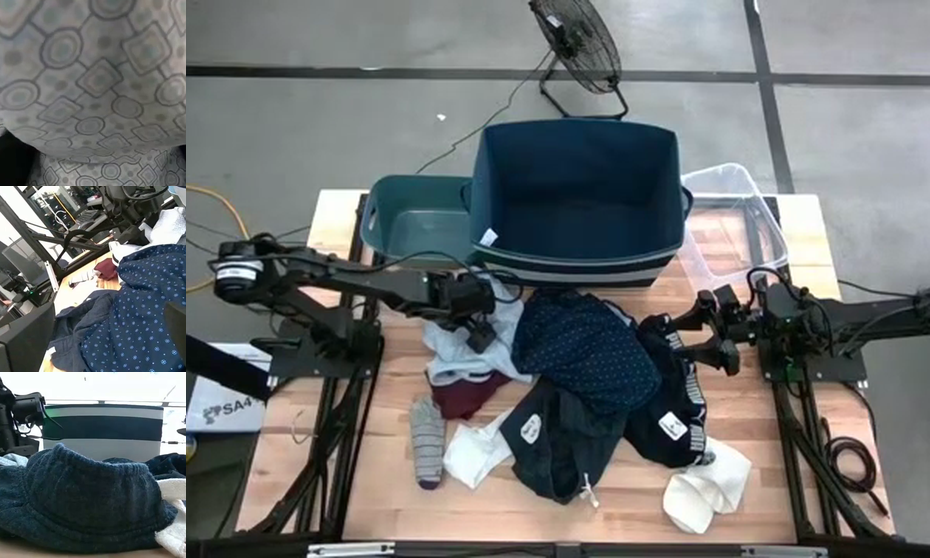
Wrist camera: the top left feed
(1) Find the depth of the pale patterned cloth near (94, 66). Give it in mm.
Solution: Depth: 51 mm.
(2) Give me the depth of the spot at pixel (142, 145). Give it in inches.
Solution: 2.8 in from the camera.
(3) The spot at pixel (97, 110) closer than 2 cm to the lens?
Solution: No
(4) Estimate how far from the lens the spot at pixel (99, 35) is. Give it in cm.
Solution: 4.7 cm or so.
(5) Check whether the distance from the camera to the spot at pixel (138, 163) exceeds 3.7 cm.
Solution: Yes
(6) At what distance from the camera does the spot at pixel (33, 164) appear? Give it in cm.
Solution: Maybe 9.5 cm.
